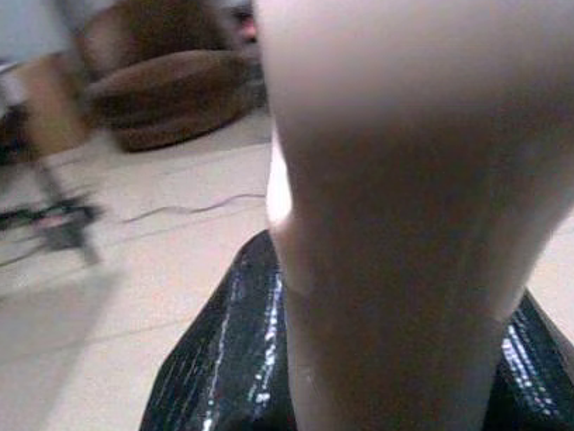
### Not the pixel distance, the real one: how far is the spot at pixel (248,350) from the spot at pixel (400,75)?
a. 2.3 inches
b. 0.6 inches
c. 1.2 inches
c

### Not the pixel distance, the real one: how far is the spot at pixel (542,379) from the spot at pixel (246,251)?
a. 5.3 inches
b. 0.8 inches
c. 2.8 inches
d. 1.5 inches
d

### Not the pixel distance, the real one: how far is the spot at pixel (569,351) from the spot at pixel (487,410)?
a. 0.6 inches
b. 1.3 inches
a

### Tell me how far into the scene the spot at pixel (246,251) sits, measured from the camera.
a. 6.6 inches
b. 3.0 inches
b

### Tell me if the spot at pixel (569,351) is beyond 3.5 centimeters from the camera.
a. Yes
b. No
a

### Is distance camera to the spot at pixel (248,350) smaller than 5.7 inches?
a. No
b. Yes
b

